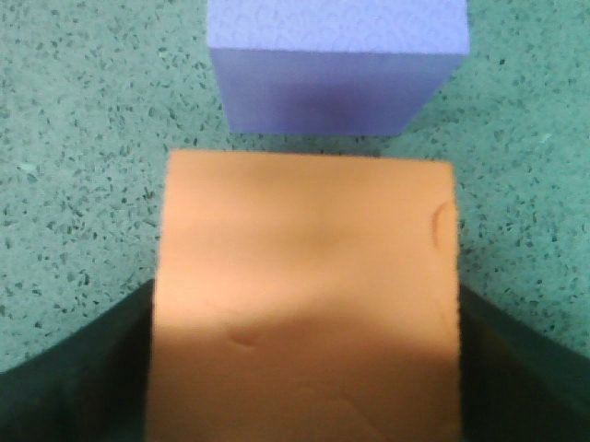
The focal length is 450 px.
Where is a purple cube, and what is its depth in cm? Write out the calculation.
Pixel: (304, 66)
Endpoints: (214, 67), (455, 67)
Apparent size = 455 - 214 = 241 px
True size ≈ 6.0 cm
Distance = focal length × true size / apparent size = 450 × 6.0 / 241 = 11.2 cm
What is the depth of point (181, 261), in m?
0.086
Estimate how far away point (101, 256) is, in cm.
15.3
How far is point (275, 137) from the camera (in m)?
0.164
